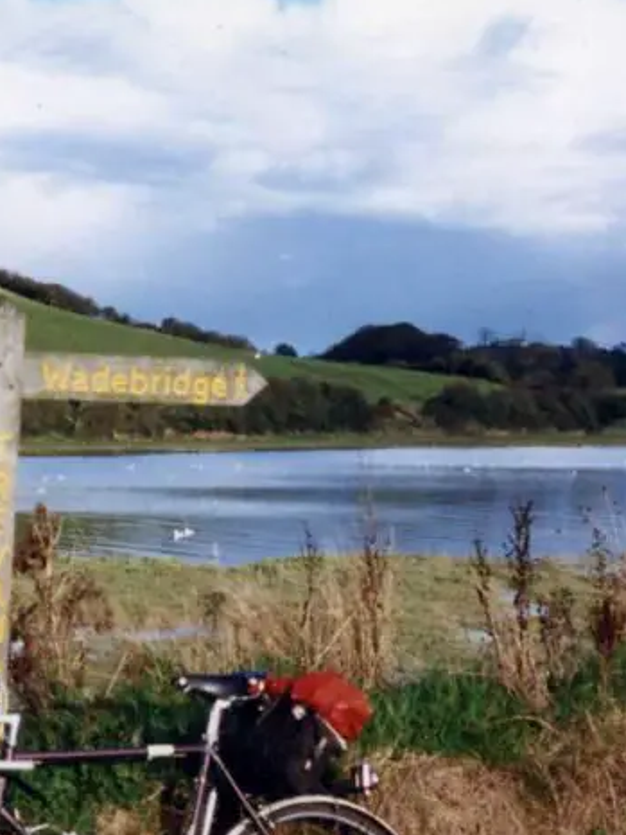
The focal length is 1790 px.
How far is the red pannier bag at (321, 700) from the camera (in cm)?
628.5
